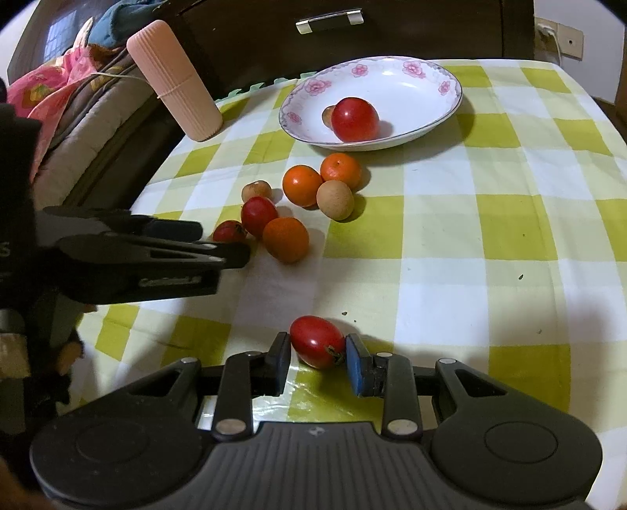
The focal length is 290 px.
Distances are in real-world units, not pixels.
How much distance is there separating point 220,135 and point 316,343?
1.079ft

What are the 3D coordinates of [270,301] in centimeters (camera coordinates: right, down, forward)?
(-3.1, 1.9, 20.0)

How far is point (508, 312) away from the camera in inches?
5.64

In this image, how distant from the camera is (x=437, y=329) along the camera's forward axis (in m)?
0.155

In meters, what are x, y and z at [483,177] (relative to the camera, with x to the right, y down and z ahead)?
(0.130, -0.074, 0.191)

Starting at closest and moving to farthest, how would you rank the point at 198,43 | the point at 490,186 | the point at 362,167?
the point at 490,186 → the point at 362,167 → the point at 198,43

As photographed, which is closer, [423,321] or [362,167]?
[423,321]

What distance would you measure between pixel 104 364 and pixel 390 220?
0.283 m

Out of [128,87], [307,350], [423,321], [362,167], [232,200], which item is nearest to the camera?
[307,350]

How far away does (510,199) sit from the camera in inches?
6.87

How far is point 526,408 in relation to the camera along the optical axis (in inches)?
2.13

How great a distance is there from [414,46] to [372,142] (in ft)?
0.775

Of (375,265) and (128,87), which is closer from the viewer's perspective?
(375,265)

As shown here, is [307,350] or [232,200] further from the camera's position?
[232,200]

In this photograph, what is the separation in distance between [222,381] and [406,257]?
143 millimetres

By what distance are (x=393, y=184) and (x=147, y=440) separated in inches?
8.69

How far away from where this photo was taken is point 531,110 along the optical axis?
0.659 ft

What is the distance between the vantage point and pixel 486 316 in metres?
0.148

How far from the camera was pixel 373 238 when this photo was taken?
7.85 inches

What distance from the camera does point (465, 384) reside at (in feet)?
0.252

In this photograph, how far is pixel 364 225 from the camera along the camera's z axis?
207 mm

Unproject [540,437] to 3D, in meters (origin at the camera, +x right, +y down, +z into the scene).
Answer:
(0.050, 0.037, 0.043)

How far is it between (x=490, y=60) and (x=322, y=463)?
43.3 centimetres
